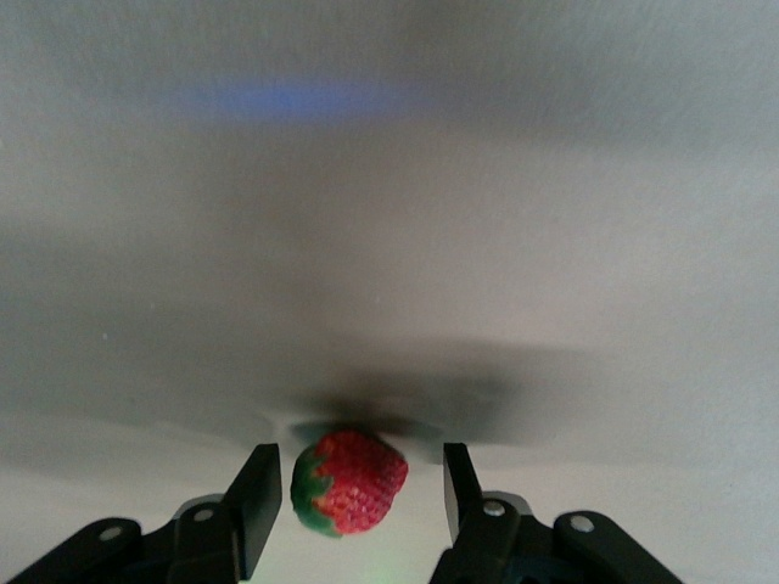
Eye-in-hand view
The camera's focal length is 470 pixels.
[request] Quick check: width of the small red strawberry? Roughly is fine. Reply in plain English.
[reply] Measured across, the small red strawberry comes to 3 centimeters.
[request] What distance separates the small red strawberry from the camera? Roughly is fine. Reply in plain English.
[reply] The distance from the camera to the small red strawberry is 14 centimeters.
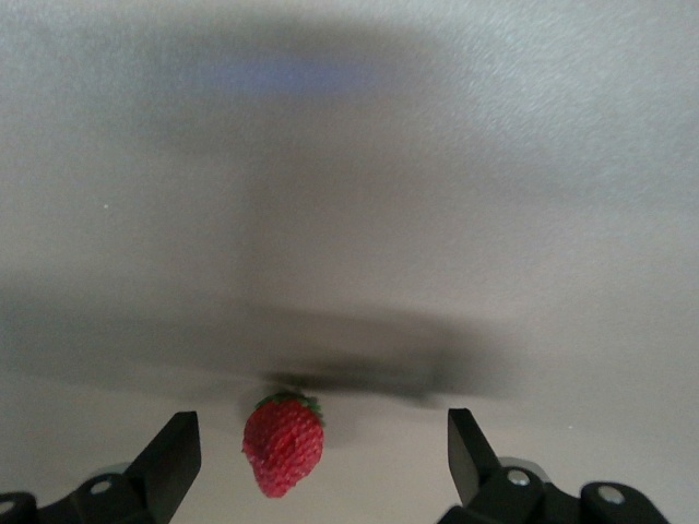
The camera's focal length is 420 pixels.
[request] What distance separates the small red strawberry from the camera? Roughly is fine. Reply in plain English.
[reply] The distance from the camera to the small red strawberry is 15 centimeters.
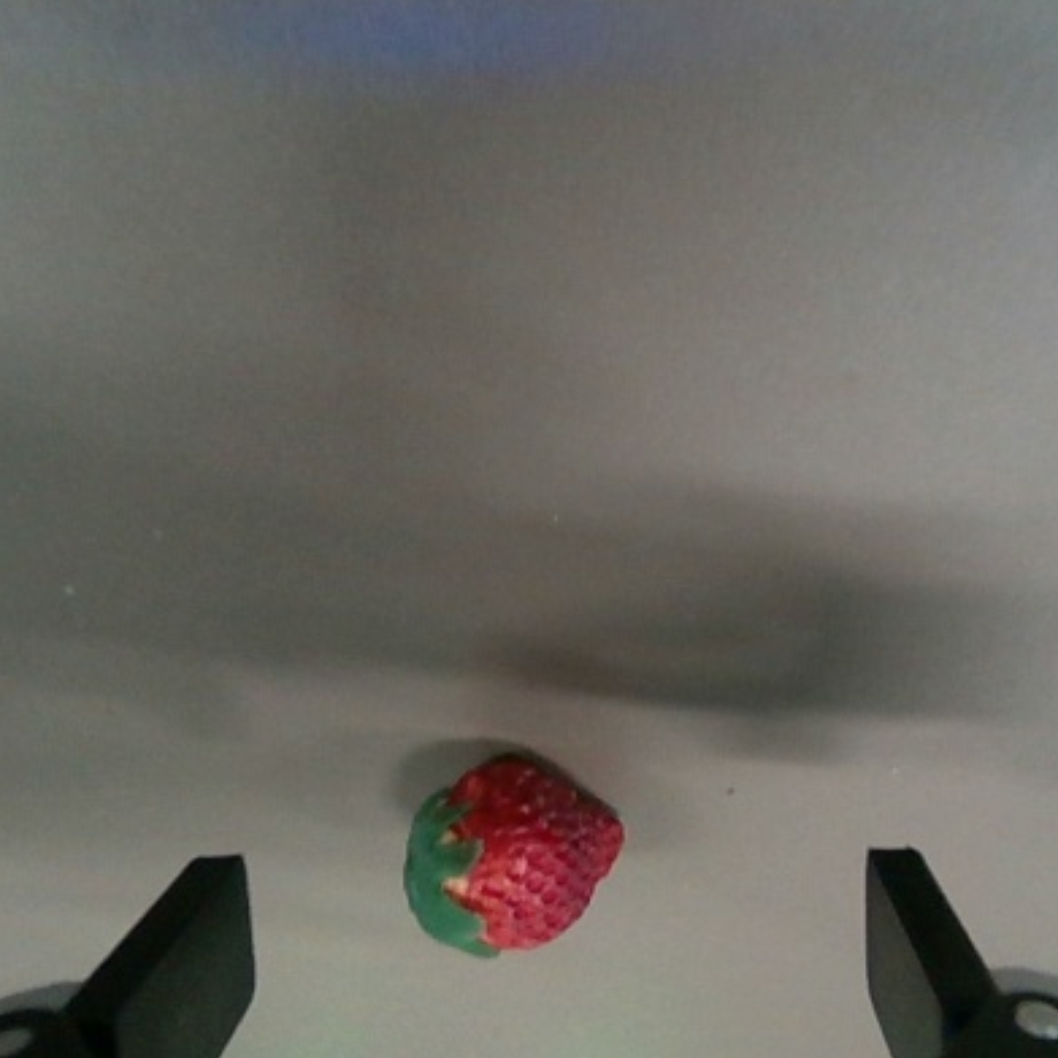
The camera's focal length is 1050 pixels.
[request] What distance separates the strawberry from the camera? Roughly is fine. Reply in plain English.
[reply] The distance from the camera to the strawberry is 18 centimeters.
